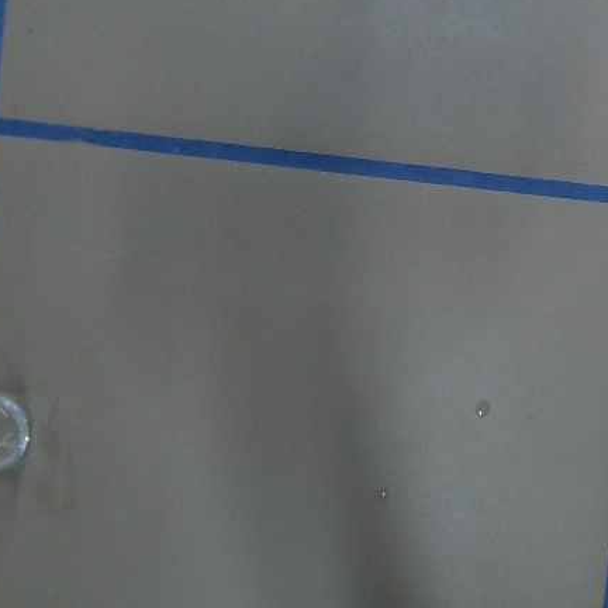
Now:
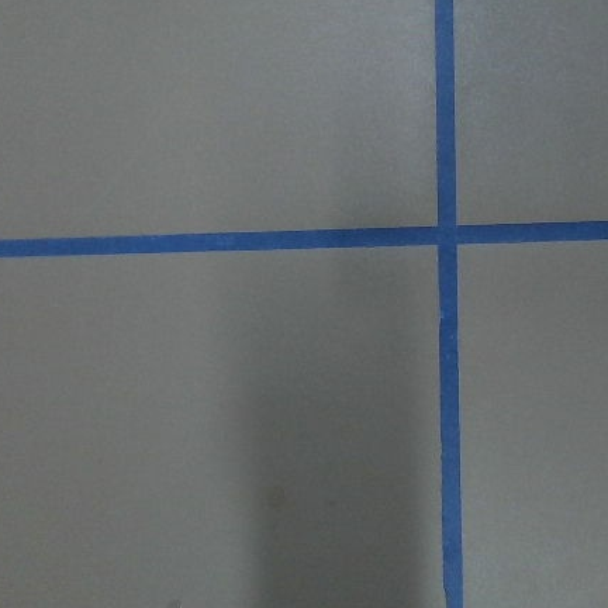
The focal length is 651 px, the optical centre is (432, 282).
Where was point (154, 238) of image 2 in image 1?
[399, 165]
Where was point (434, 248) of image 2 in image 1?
out of view
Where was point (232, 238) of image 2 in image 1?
[472, 176]
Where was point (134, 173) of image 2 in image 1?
[386, 102]
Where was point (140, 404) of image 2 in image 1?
[371, 313]
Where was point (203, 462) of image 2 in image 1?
[424, 369]
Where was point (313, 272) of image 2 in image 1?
[541, 217]
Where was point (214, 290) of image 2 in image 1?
[450, 221]
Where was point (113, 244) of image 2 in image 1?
[360, 165]
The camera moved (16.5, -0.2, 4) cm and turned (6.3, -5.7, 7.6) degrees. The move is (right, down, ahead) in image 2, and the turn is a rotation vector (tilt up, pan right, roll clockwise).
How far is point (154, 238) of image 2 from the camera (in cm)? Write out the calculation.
In image 1: (399, 165)
Lens distortion: small
Without the rotation = (399, 165) rotated by (-6.3, 5.7, -7.6) degrees = (453, 239)
Shift in x = 453 − 154 = 299 px
Pixels from centre = 453 − 432 = 21 px
Depth = (focal length × move right − pixels from centre × move ahead) ÷ shift = (651 × 16.5 − 21 × 4) ÷ 299 = (10741.5 − 84) ÷ 299 = 10657.5 ÷ 299 = 35.6 cm
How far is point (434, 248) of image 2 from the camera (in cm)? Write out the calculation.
In image 1: out of view, so can't triangulate
Estimated depth ≈ 34.4 cm
